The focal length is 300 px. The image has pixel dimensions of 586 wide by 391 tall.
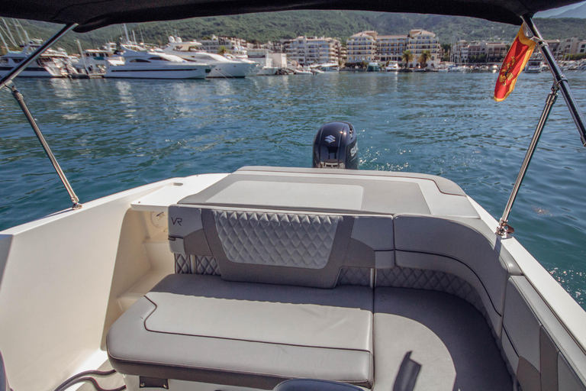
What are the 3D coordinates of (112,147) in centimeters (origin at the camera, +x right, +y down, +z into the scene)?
(-455, -120, 769)

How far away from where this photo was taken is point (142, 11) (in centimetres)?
159

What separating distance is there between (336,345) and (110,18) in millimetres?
2052

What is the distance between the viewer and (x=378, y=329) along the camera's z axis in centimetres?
152

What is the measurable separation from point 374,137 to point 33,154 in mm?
8224

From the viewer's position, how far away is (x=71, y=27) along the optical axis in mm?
1652

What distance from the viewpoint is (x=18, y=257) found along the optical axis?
152 centimetres

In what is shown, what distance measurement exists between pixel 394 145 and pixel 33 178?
7597 millimetres

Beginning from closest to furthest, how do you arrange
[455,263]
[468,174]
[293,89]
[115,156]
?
[455,263], [468,174], [115,156], [293,89]

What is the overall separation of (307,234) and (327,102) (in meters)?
14.3

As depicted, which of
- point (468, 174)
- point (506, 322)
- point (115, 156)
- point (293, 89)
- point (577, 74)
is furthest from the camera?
point (577, 74)

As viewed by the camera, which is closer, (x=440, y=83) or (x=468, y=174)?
(x=468, y=174)

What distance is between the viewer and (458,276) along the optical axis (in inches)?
63.8

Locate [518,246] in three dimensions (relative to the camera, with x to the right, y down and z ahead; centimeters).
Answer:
(105, 24, 143)

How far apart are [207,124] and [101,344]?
953 cm

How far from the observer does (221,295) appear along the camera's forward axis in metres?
1.75

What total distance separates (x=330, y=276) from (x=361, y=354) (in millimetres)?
491

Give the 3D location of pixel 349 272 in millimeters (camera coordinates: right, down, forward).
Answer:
(337, 455, 1809)

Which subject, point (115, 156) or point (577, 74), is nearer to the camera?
point (115, 156)

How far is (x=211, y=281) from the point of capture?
6.20 ft

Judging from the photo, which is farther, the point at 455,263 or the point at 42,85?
the point at 42,85

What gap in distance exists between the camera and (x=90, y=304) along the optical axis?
75.0 inches

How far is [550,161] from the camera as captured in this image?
618 centimetres
